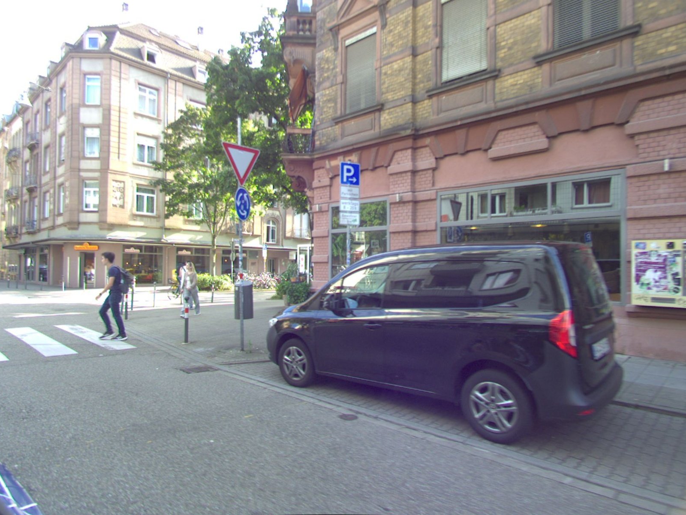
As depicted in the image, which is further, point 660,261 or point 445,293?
point 660,261

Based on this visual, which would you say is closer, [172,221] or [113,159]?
[113,159]

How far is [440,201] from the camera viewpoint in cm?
964

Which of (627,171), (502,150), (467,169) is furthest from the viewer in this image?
(467,169)

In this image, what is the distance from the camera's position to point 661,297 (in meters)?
6.71

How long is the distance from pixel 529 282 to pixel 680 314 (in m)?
4.70

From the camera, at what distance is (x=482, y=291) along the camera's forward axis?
396cm

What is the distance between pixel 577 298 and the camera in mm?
3582

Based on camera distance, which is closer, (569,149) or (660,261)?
(660,261)

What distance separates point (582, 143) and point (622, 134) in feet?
1.98

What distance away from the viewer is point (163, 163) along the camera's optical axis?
83.5 ft

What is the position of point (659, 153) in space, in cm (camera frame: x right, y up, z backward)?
(509, 163, -700)

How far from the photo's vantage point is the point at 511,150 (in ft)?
28.1

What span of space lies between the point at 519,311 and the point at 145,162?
31.9 metres

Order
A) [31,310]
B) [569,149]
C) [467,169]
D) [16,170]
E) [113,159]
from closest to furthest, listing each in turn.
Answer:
[569,149]
[467,169]
[31,310]
[113,159]
[16,170]

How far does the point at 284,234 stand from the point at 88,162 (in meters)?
16.6

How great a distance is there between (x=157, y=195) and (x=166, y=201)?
10.5ft

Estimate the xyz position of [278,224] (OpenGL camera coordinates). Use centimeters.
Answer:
(-591, 296, -3924)

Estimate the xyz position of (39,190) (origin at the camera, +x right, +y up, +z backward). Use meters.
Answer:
(-24.40, 5.22, -33.84)

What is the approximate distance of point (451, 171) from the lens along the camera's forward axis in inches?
375

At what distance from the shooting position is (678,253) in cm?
657

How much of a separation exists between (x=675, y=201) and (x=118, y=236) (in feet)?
99.1

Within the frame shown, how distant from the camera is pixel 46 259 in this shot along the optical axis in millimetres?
32602
